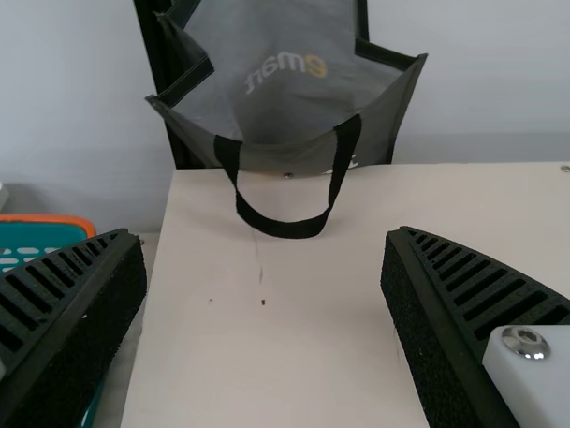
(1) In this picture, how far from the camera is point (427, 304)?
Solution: It's roughly 86 mm from the lens.
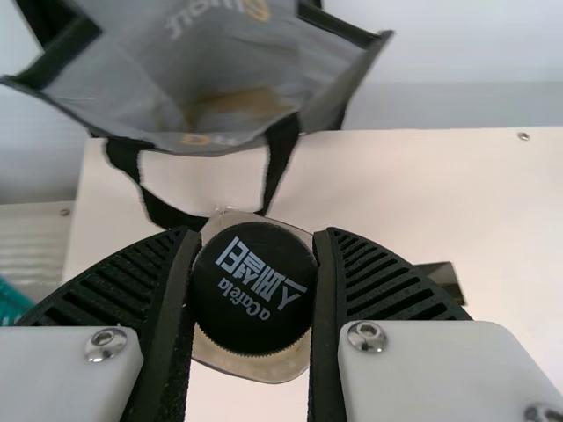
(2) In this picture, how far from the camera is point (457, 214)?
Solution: It's roughly 428 mm from the lens.
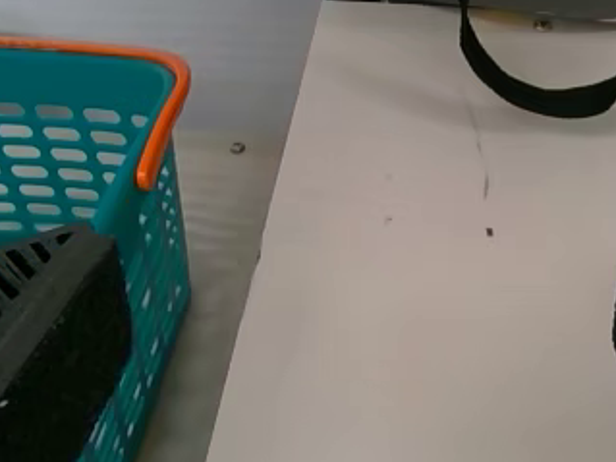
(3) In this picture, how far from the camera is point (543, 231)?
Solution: It's roughly 419 mm from the lens.
